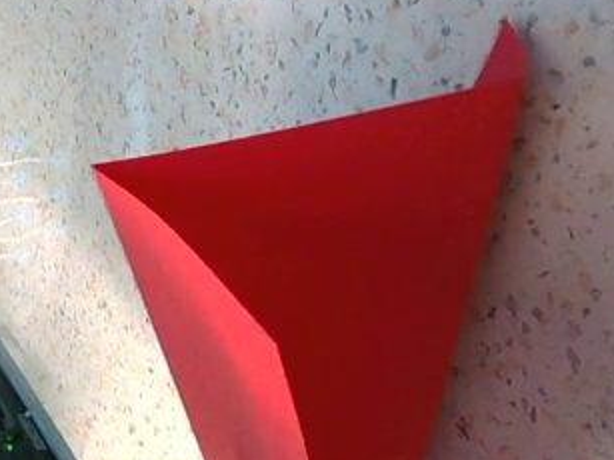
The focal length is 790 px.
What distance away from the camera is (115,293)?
31.6cm

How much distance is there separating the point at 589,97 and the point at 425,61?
0.037 meters

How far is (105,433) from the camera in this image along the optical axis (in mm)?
359

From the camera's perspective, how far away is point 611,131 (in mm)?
119

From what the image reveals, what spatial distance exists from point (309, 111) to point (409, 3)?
39 millimetres

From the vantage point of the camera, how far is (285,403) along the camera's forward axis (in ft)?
0.344

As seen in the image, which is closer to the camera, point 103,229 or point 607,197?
point 607,197

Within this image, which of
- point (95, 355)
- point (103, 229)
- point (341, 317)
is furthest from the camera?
point (95, 355)

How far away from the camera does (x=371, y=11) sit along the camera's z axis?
160mm

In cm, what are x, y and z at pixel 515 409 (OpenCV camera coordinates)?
(3.8, 3.3, 14.0)

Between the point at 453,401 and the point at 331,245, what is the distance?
5.4 cm

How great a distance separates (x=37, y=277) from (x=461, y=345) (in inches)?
12.67

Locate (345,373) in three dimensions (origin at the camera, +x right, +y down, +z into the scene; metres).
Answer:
(0.006, 0.021, 0.115)

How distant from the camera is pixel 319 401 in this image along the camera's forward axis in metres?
0.112

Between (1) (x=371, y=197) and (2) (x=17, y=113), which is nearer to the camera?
(1) (x=371, y=197)

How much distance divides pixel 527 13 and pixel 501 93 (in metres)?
0.013

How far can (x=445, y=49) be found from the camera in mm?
145

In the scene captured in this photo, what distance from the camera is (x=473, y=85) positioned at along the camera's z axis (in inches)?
5.51

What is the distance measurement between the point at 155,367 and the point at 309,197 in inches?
7.29

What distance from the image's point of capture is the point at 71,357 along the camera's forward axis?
0.388 metres

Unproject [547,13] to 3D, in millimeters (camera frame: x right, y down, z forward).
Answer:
(37, -33, 126)

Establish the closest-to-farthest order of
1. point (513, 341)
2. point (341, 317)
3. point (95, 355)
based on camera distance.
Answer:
point (341, 317) < point (513, 341) < point (95, 355)
